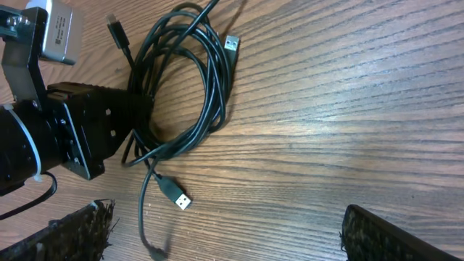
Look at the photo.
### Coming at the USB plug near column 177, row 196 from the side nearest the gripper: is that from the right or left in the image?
right

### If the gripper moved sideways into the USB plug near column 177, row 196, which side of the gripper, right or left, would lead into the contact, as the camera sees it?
left

